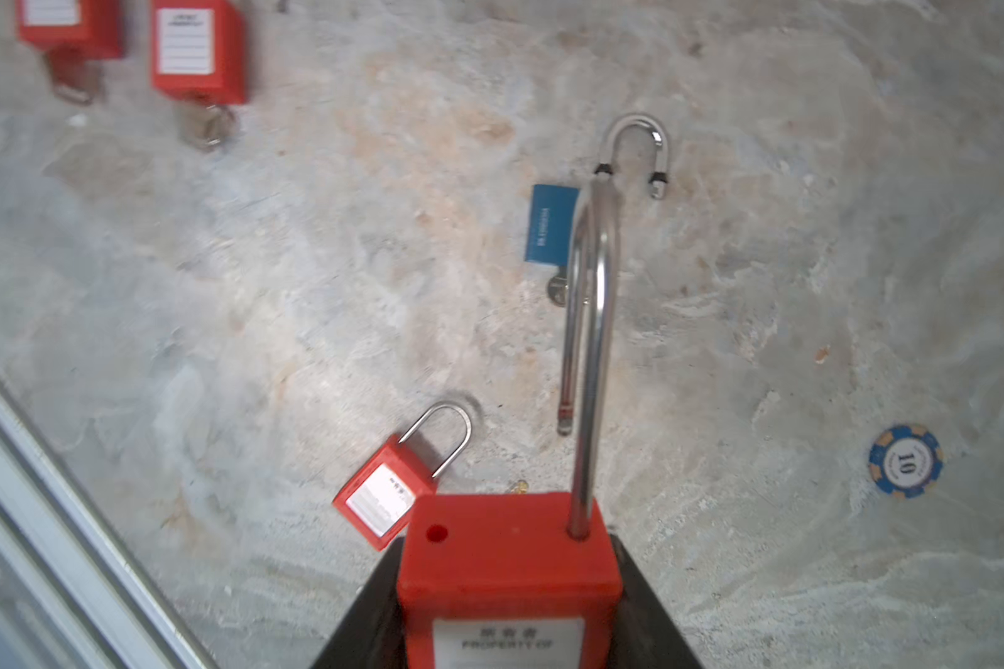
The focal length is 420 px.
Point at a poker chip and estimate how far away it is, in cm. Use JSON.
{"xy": [903, 455], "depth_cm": 24.7}
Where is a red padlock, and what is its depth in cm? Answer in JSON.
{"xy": [376, 500], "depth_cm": 23.5}
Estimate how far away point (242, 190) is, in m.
0.243
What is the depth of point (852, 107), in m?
0.235
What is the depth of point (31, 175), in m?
0.244
